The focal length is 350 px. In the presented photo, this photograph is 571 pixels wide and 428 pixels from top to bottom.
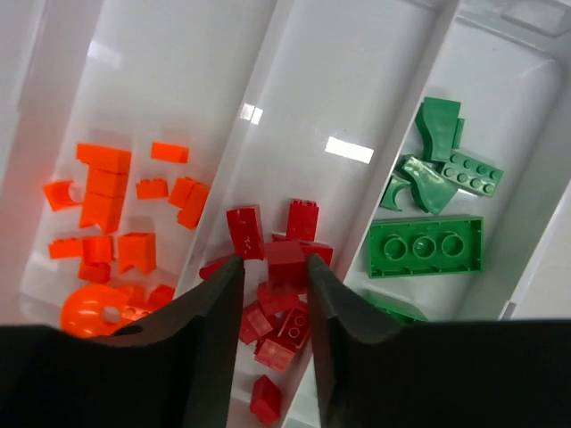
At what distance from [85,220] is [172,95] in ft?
0.282

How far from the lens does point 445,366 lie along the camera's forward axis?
32mm

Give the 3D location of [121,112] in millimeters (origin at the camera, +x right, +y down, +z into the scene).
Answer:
(-95, -60, 202)

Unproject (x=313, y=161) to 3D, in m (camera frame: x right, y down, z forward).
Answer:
(0.015, -0.032, 0.204)

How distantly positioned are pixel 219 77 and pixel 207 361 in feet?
0.550

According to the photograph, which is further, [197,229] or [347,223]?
[347,223]

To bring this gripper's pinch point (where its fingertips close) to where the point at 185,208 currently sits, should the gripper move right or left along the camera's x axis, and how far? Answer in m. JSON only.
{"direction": "left", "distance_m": 0.051}

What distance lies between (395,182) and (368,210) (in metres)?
0.021

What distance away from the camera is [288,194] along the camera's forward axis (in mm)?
206

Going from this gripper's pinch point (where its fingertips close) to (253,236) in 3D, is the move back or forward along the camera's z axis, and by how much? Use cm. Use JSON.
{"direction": "forward", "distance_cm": 5.0}

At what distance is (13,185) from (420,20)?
0.772 ft

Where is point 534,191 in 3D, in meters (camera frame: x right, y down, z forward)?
(0.131, -0.013, 0.185)

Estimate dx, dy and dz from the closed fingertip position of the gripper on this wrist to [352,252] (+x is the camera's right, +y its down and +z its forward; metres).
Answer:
(0.040, 0.000, 0.036)

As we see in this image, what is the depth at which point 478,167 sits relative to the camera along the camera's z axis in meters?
0.193

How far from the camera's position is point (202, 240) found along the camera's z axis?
197 mm

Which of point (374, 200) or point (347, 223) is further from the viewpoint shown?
point (347, 223)

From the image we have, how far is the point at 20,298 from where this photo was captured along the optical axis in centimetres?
21.8

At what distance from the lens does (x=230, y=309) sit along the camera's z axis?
0.343 ft

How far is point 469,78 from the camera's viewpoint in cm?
19.5

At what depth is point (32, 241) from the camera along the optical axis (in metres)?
0.212

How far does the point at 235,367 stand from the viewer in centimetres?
10.8

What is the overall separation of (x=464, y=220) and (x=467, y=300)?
4.9 centimetres

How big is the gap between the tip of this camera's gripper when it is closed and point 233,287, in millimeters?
40

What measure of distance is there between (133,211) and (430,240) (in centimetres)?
17.3
